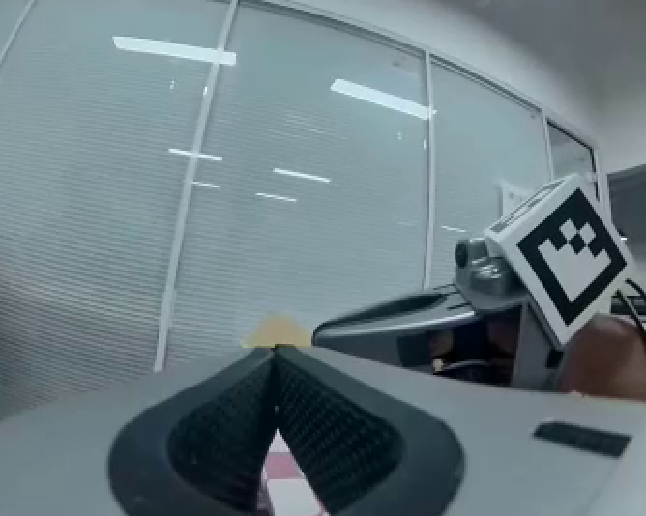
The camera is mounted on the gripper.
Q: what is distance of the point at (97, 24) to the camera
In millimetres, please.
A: That's 802 mm.
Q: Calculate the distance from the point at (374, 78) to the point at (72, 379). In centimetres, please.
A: About 189.0 cm, straight-line.
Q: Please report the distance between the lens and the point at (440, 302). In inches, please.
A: Around 7.9 in.
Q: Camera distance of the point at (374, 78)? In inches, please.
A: Its depth is about 50.1 in.
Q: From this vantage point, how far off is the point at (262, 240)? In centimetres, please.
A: I'd say 111.2 cm.
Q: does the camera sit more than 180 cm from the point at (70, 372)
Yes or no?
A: No.
